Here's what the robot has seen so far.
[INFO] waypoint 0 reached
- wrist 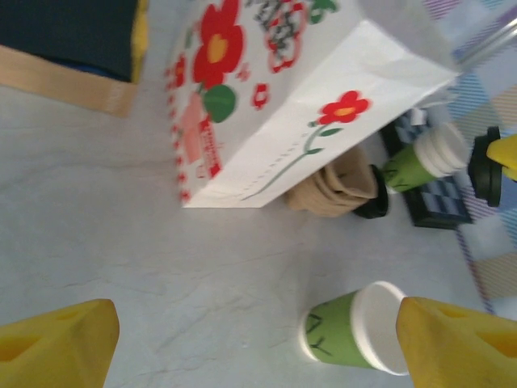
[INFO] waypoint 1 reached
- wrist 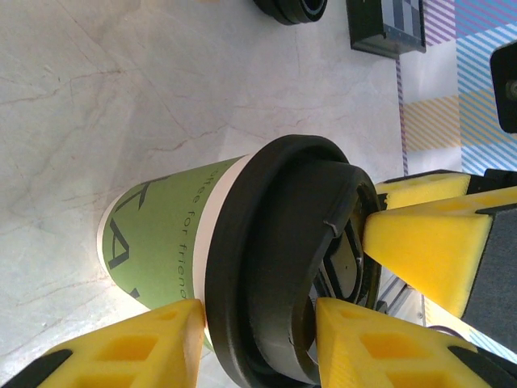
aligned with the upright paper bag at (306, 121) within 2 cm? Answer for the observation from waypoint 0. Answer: nope
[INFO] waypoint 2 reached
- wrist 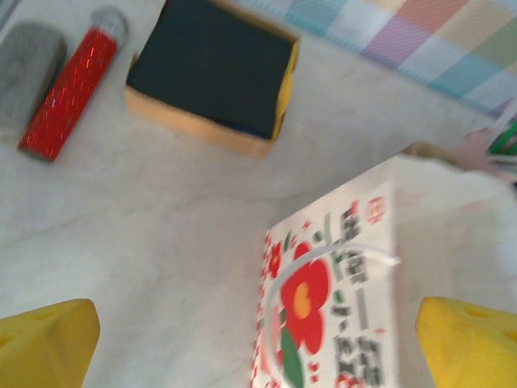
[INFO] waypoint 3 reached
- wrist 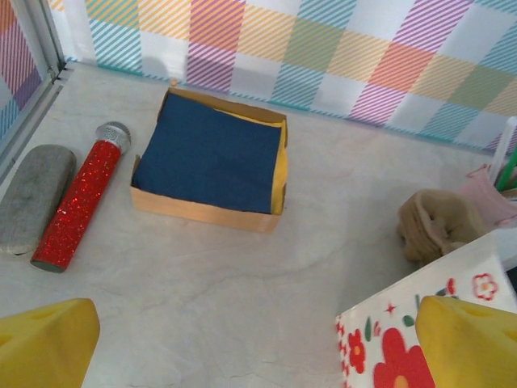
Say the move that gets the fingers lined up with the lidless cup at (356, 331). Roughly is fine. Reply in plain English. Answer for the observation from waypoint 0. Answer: The alignment correction needed for the lidless cup at (356, 331) in the tool frame is 10 cm to the right and 18 cm down.
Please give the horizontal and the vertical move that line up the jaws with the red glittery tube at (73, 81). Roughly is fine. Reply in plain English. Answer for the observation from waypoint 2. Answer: The sideways and vertical offset from the gripper's axis to the red glittery tube at (73, 81) is 22 cm to the left and 3 cm up.
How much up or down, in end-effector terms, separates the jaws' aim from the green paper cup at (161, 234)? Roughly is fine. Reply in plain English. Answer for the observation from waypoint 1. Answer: In the eye-in-hand camera, the up/down gap between the gripper's aim and the green paper cup at (161, 234) is 1 cm up.
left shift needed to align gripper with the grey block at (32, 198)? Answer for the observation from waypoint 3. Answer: yep
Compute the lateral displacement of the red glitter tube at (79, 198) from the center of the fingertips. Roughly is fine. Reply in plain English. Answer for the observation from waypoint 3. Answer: The lateral shift required before the jaws line up with the red glitter tube at (79, 198) is 22 cm to the left.
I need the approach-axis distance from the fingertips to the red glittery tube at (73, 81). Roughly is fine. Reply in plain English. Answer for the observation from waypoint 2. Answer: The gripper's remaining advance to be level with the red glittery tube at (73, 81) is 34 cm.
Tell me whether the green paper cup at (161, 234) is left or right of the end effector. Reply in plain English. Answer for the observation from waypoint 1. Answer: The green paper cup at (161, 234) is positioned to the gripper's left.
